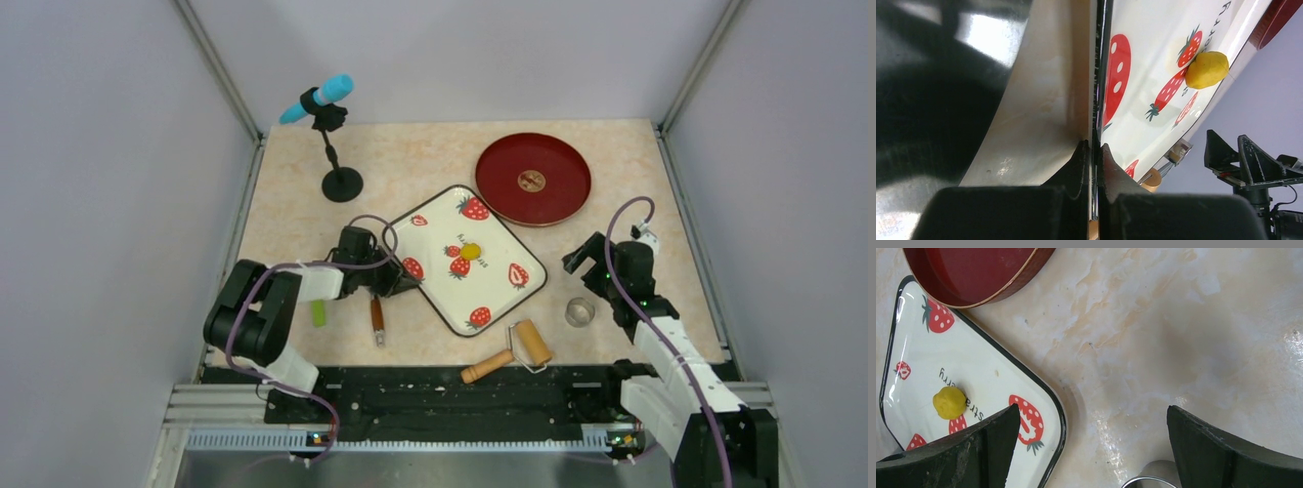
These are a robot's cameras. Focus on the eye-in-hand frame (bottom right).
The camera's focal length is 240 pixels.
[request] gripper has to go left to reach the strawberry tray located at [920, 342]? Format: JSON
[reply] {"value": true}
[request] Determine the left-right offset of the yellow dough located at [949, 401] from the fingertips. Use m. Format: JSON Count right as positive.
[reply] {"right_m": -0.178}
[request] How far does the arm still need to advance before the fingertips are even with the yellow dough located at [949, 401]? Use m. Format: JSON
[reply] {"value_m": 0.085}
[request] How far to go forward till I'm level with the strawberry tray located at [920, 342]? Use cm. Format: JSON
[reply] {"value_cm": 19.6}
